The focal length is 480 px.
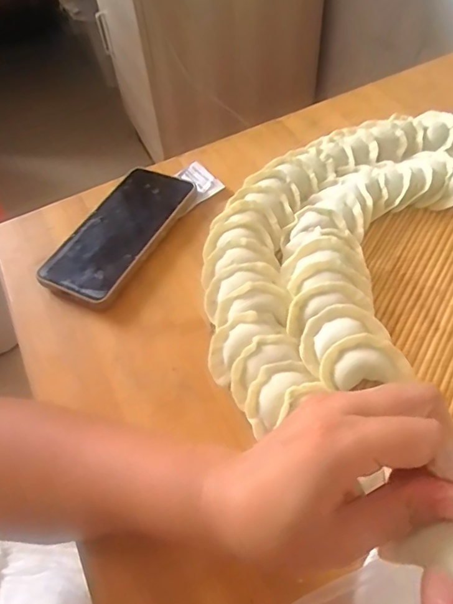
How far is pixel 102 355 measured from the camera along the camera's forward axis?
0.386 meters

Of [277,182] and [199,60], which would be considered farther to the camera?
[199,60]

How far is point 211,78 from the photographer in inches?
39.81

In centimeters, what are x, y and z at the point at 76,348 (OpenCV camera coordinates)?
(-12.4, 3.8, 39.2)

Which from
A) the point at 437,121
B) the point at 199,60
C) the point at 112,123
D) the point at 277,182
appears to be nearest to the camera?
the point at 277,182

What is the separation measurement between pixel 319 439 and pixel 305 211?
0.869ft

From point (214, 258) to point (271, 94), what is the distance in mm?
771

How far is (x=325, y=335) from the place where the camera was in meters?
0.349

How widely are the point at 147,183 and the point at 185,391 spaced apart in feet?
0.752

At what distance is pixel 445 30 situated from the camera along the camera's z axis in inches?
32.70

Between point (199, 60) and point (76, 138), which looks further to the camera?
point (76, 138)

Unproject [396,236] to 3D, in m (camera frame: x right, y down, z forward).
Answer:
(0.148, -0.057, 0.417)

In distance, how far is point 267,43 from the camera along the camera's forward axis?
970 mm

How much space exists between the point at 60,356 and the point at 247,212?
0.659 feet

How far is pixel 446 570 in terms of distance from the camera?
0.593ft

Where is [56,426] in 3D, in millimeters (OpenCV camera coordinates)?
(-105, 77, 293)

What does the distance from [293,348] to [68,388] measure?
17.9 cm

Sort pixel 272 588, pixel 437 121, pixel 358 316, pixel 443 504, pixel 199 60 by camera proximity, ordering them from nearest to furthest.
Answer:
1. pixel 443 504
2. pixel 272 588
3. pixel 358 316
4. pixel 437 121
5. pixel 199 60

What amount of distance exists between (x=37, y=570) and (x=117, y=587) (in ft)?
0.528

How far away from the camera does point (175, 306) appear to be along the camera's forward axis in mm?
406

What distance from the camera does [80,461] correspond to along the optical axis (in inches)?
10.48

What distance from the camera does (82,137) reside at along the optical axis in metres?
1.619
